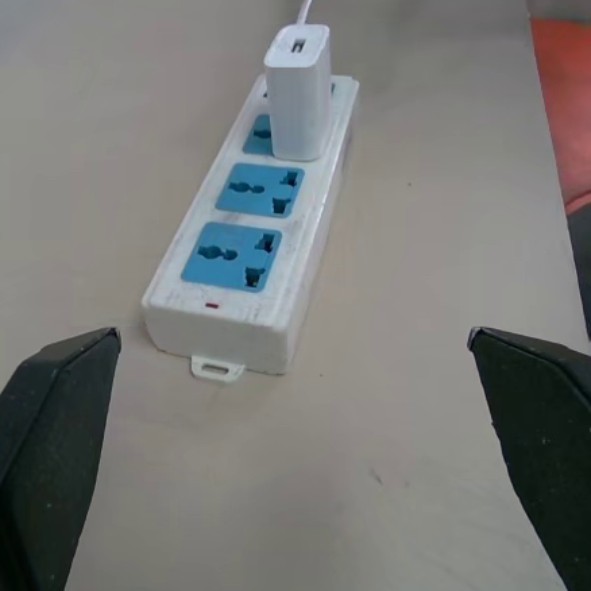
Give me a length estimate for the charger seen at <298, 54>. -> Approximately 5.6 cm.
